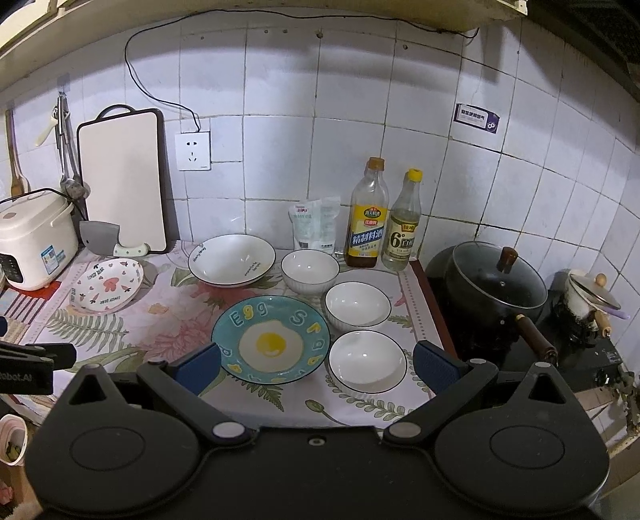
Kindly provide the distance between the spot at (537, 165) and the egg plate at (271, 339).
A: 258.6 cm
B: 469.9 cm
C: 78.3 cm
D: 142.3 cm
C: 78.3 cm
What distance is the egg plate at (271, 339) from the camera at?
A: 16.5 cm
B: 51.9 cm
C: 29.2 cm
B: 51.9 cm
How far back from the lens is the spot at (345, 157)?
A: 62.5 cm
B: 119.1 cm
C: 17.2 cm
D: 32.8 cm
A: 62.5 cm
What's the camera depth reading for the spot at (153, 249)?
A: 98.6 cm
B: 69.9 cm
C: 139.1 cm
B: 69.9 cm
Need depth of the spot at (281, 76) from the camera.
A: 109.8 cm
B: 11.1 cm
C: 51.2 cm
D: 23.9 cm
C: 51.2 cm
Given 30 cm, is the spot at (252, 266) nearer the camera than that?
A: No
B: Yes
A: No
Estimate the camera's range to the spot at (456, 157).
A: 184.5 cm
B: 60.5 cm
C: 87.8 cm
D: 127.2 cm
B: 60.5 cm
